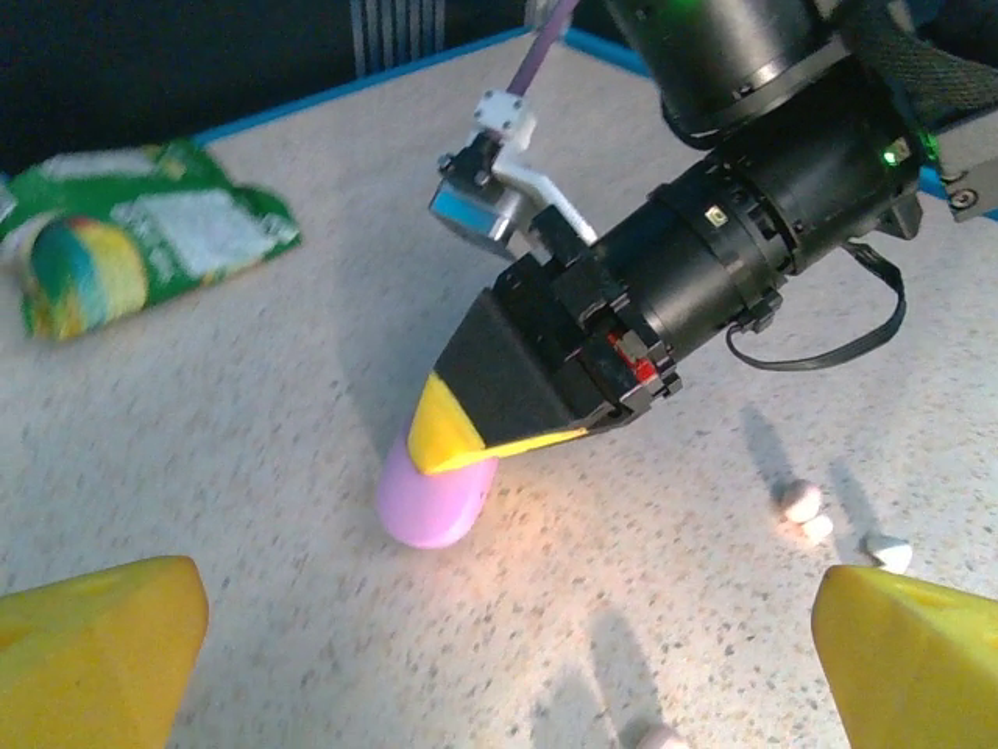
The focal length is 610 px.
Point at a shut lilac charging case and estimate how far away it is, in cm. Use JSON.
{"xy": [434, 496], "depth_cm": 23.7}
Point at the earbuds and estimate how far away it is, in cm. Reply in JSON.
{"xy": [803, 507], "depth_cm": 27.9}
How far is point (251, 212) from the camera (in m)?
0.383
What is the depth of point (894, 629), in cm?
7.3
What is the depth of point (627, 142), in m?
0.529
